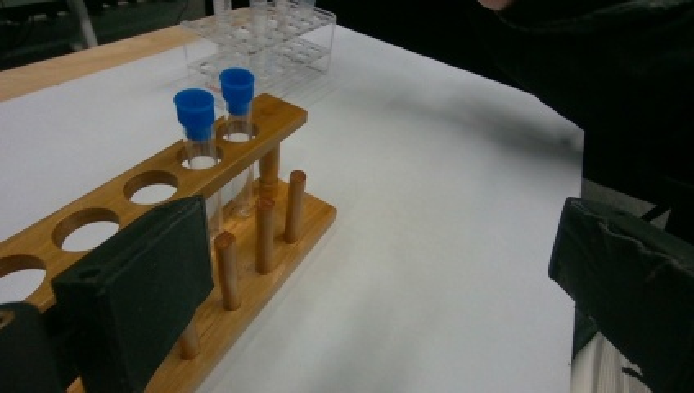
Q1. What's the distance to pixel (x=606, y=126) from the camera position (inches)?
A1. 14.2 inches

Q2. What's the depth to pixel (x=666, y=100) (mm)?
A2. 315 millimeters

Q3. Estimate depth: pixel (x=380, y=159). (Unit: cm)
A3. 34.7 centimeters

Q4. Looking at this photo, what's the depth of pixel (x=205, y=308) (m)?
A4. 0.196 meters

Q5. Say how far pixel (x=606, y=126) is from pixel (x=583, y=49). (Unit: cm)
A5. 8.5 centimeters

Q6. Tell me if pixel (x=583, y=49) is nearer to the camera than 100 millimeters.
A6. no

